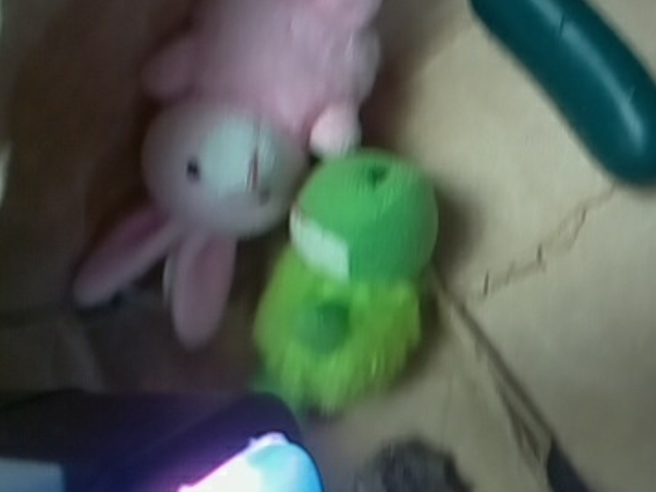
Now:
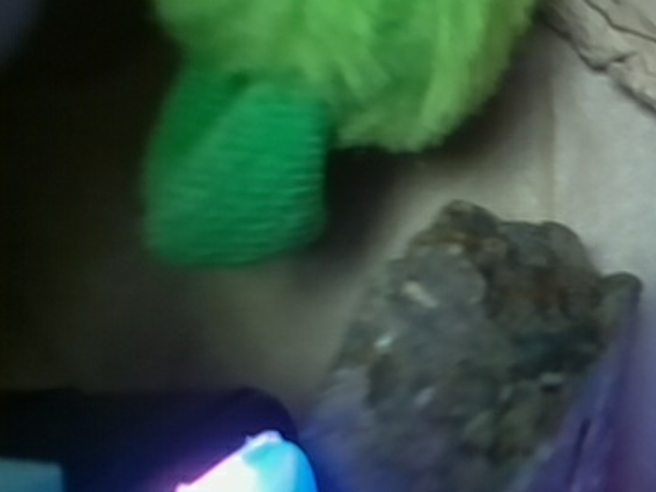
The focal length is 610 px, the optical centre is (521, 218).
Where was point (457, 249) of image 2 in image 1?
[379, 474]
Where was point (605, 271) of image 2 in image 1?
[460, 479]
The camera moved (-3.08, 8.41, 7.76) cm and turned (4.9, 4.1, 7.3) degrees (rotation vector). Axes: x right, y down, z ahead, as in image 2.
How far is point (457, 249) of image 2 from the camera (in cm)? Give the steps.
In image 1: (379, 474)
Lens distortion: small
Without the rotation = (379, 474) rotated by (-4.9, -4.1, -7.3) degrees = (365, 563)
Disparity in y = 563 - 249 = 314 px
Pixels from centre = 563 - 218 = 345 px
Depth = (focal length · move down - pixels from centre · move ahead) / disparity = (610 · 8.41 - 345 · 7.76) / 314 = (5130.1 - 2677.2) / 314 = 2452.9 / 314 = 7.8 cm
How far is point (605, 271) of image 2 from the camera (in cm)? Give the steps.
In image 1: (460, 479)
Lens distortion: small
Without the rotation = (460, 479) rotated by (-4.9, -4.1, -7.3) degrees = (451, 554)
Disparity in y = 554 - 271 = 283 px
Pixels from centre = 554 - 218 = 336 px
Depth = (focal length · move down - pixels from centre · move ahead) / disparity = (610 · 8.41 - 336 · 7.76) / 283 = (5130.1 - 2607.36) / 283 = 2522.74 / 283 = 8.9 cm
